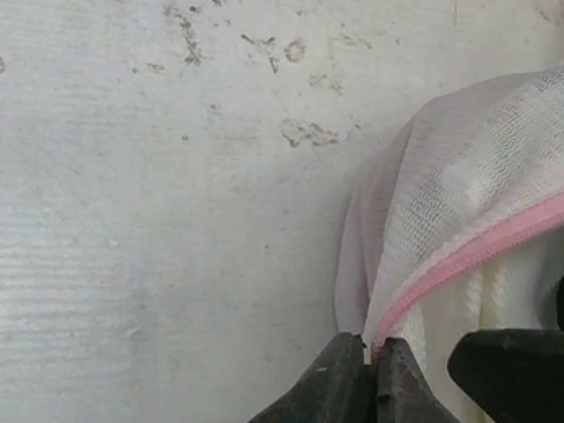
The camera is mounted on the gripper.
Input: From where this photo was taken, how far away is the spot at pixel 160,383 (cm)? Format: JSON
Output: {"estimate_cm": 21.9}
Input: ok so the spot at pixel 44,74 and the spot at pixel 421,348, which one is further away from the camera in this shot
Format: JSON
Output: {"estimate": "spot at pixel 44,74"}
Input: How far into the scene is the spot at pixel 242,41, counting from the camera (cm)? Format: JSON
Output: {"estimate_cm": 26.1}
Input: Report the depth value at the spot at pixel 65,117. [cm] Format: JSON
Output: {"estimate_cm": 23.1}
Input: Tell me the distance between the camera and the spot at pixel 164,74. [cm] Format: JSON
Output: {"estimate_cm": 24.7}
Input: Please report the distance between the lens and the spot at pixel 25,210. [cm] Format: JSON
Output: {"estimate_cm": 22.0}
Input: how far is the spot at pixel 65,117 from the spot at pixel 44,74 in real life
[cm] Format: JSON
Output: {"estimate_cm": 1.5}
